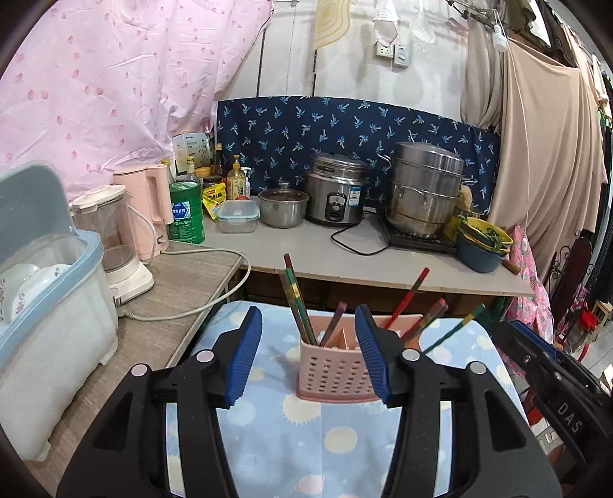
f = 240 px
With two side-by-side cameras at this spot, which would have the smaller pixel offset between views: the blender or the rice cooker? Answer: the rice cooker
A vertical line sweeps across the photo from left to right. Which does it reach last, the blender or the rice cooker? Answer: the rice cooker
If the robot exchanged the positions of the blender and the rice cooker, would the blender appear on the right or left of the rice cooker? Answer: right
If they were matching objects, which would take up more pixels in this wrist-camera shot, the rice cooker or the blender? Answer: the blender
